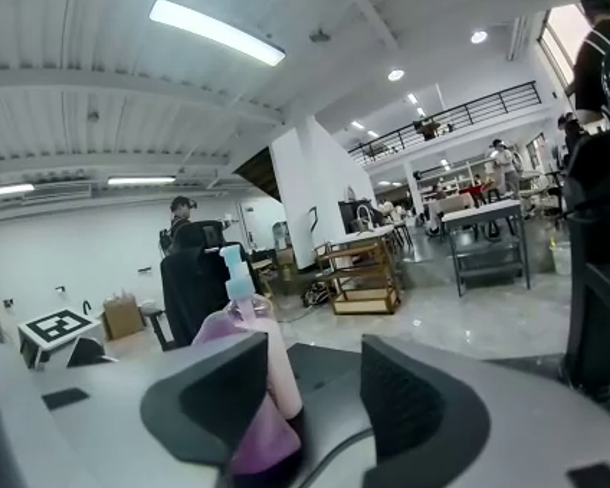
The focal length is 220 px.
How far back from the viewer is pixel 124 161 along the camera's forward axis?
2.826m

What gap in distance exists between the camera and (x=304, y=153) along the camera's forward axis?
2.964 meters

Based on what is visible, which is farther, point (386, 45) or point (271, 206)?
point (271, 206)

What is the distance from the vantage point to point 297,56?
200.8 centimetres

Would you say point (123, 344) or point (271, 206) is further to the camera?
point (271, 206)

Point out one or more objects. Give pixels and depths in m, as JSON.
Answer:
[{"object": "dispenser", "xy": [282, 379], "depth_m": 0.195}]

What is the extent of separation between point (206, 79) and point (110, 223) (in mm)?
3567

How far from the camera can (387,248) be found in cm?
203.1

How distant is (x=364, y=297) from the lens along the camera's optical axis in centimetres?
229.7

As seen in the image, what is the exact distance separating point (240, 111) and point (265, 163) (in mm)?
1825

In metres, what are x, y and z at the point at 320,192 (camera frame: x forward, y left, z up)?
(2.889, -0.205, 0.705)

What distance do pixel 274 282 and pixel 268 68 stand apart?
3288 mm

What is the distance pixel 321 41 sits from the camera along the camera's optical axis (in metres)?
1.468

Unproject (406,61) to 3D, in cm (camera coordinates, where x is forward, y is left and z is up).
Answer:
(190.7, -118.3, 213.6)

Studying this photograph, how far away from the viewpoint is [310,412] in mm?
215

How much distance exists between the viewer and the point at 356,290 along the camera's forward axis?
2522 mm

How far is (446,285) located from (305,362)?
2413 millimetres

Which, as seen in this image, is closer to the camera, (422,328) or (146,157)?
(422,328)
